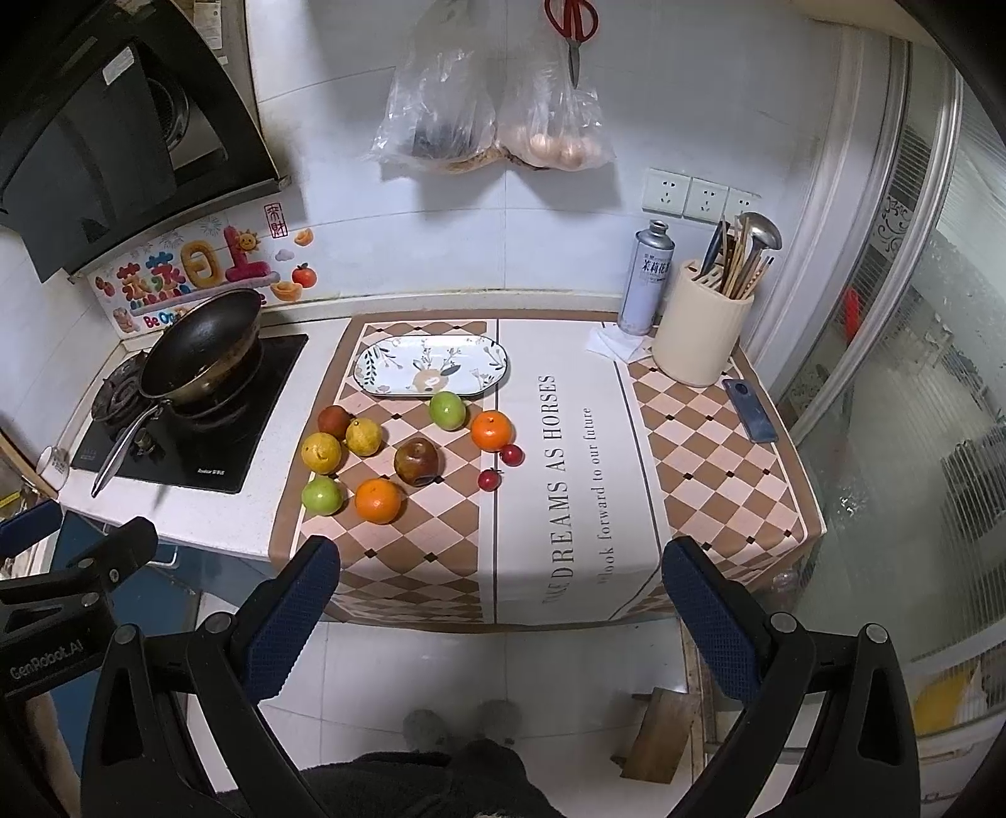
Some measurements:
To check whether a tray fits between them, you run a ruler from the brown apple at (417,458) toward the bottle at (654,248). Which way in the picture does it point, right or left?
right
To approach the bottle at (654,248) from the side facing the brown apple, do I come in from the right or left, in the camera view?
left
